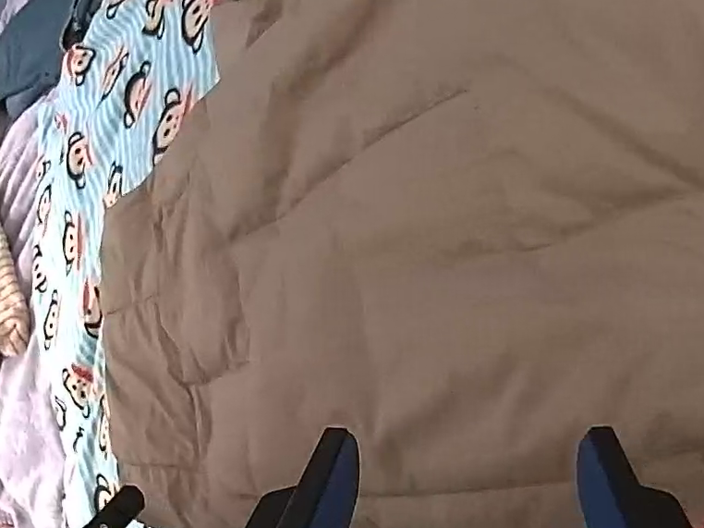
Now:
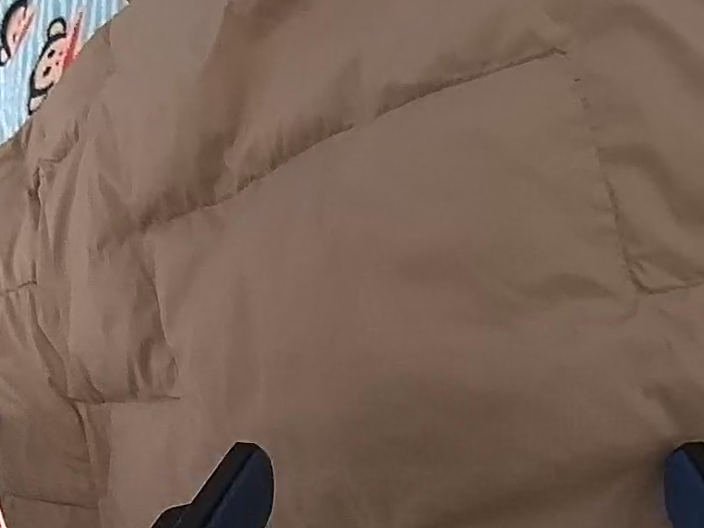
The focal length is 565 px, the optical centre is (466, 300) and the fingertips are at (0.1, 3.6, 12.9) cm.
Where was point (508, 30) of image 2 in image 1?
[436, 81]
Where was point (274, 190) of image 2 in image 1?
[307, 206]
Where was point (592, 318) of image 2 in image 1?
[492, 271]
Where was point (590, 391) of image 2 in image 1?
[494, 326]
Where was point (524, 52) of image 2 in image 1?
[445, 93]
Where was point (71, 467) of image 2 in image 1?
[181, 437]
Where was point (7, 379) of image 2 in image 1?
[135, 371]
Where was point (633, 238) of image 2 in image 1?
[513, 211]
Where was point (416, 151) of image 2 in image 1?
[385, 170]
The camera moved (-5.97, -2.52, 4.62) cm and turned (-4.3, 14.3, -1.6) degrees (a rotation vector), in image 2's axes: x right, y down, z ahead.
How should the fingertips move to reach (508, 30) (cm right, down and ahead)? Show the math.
In image 1: (436, 81)
Lens distortion: noticeable, but triangulation still works here
Without the rotation = (436, 81) rotated by (4.3, -14.3, 1.6) degrees = (293, 16)
Shift in x = 293 - 508 = -215 px
Pixels from centre = 293 - 466 = -173 px
Depth = (focal length · move right - pixels from centre · move ahead) / shift = (565 · (-5.97) - (-173) · 4.62) / (-215) = (-3373.05 - (-799.26)) / (-215) = -2573.79 / (-215) = 12.0 cm
Right of the camera ≈ 1.0 cm
Down from the camera ≈ -6.2 cm
From the fingertips = (right, down, depth) - fingertips = (1.0, -6.2, 12.0) - (0.1, 3.6, 12.9) = (0.9, -9.8, -0.9) cm
Between the fingers? no
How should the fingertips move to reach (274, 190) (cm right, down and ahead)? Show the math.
In image 1: (307, 206)
Lens distortion: small
Without the rotation = (307, 206) rotated by (4.3, -14.3, 1.6) degrees = (139, 141)
Shift in x = 139 - 274 = -135 px
Pixels from centre = 139 - 466 = -327 px
Depth = (focal length · move right - pixels from centre · move ahead) / shift = (565 · (-5.97) - (-327) · 4.62) / (-135) = (-3373.05 - (-1510.74)) / (-135) = -1862.31 / (-135) = 13.8 cm
Right of the camera ≈ -4.9 cm
Down from the camera ≈ -2.8 cm
From the fingertips = (right, down, depth) - fingertips = (-4.9, -2.8, 13.8) - (0.1, 3.6, 12.9) = (-5.0, -6.4, 0.9) cm
Between the fingers? no
